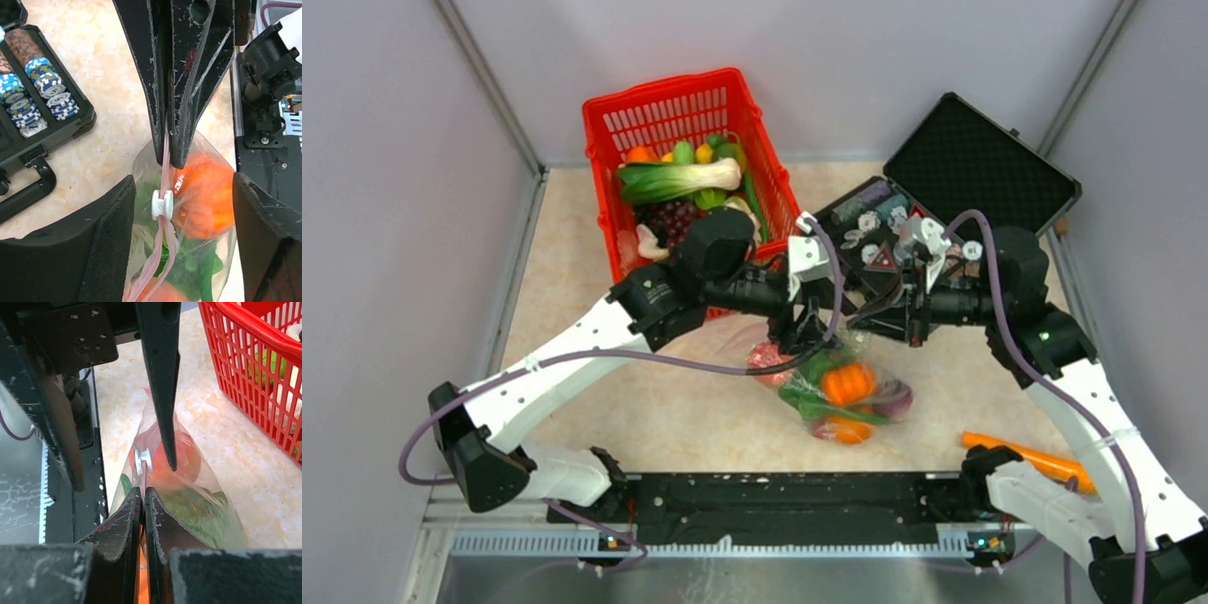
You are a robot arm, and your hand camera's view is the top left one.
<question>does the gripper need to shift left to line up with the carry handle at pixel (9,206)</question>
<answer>yes</answer>
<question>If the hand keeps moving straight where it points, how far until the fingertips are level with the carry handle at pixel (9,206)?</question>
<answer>approximately 10.8 cm</answer>
